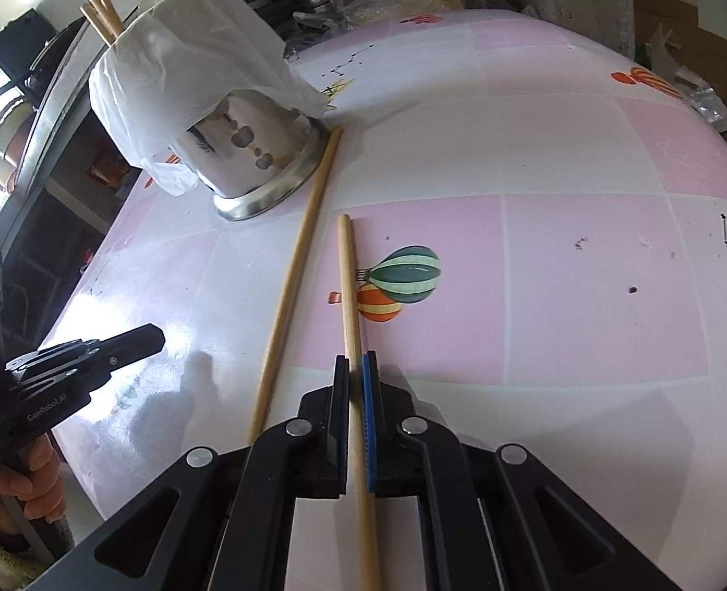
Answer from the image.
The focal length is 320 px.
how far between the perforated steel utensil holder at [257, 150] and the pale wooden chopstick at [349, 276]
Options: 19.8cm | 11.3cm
11.3cm
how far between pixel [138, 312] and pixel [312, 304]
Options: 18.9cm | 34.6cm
18.9cm
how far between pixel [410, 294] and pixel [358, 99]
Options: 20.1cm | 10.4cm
20.1cm
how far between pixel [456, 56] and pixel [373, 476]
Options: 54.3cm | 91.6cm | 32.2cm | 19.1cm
32.2cm
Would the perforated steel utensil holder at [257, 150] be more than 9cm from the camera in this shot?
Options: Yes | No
Yes
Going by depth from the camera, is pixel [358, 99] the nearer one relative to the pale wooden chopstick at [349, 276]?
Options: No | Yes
No
